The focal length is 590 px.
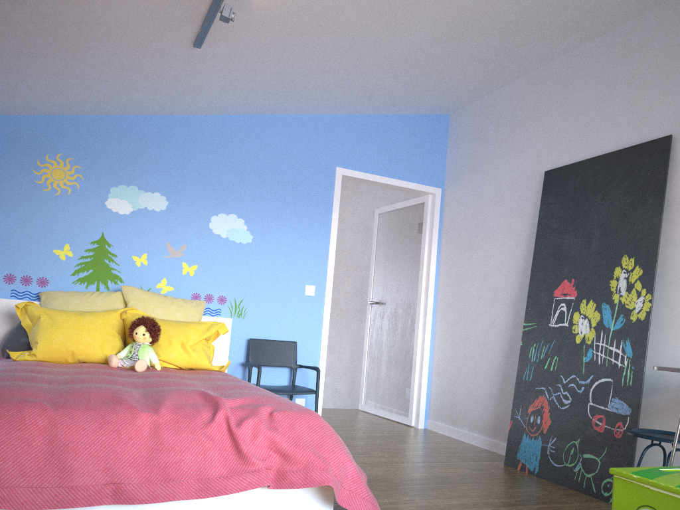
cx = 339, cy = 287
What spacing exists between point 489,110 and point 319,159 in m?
1.44

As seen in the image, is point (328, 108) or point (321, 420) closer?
point (321, 420)

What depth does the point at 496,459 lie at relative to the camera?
159 inches

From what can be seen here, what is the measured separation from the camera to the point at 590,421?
3324 millimetres

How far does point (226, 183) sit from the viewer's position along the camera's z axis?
4.48 meters

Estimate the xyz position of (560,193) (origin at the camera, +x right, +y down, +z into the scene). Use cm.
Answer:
(147, -62, 391)

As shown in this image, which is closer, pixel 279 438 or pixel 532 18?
pixel 279 438

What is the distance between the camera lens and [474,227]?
15.8 ft

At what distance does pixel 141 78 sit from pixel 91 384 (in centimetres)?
198

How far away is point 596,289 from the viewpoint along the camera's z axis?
11.4ft

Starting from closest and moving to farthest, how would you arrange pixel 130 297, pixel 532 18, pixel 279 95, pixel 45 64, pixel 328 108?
pixel 45 64
pixel 532 18
pixel 130 297
pixel 279 95
pixel 328 108

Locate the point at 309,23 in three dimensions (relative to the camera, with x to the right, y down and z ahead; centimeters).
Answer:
(-16, -138, 308)

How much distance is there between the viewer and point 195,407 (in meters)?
2.36

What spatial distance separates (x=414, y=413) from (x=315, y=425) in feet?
9.35

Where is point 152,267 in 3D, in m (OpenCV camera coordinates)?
(-1.35, -0.14, 4.24)

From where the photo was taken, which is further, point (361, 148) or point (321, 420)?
point (361, 148)

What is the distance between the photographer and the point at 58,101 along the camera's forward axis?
3756mm

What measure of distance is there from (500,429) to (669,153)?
2159 mm

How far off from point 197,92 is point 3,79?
113 centimetres

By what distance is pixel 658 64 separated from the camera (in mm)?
3389

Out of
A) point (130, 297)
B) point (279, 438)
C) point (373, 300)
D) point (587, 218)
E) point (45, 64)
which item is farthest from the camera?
point (373, 300)

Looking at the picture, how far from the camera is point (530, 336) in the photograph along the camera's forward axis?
12.8ft

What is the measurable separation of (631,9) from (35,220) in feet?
13.0
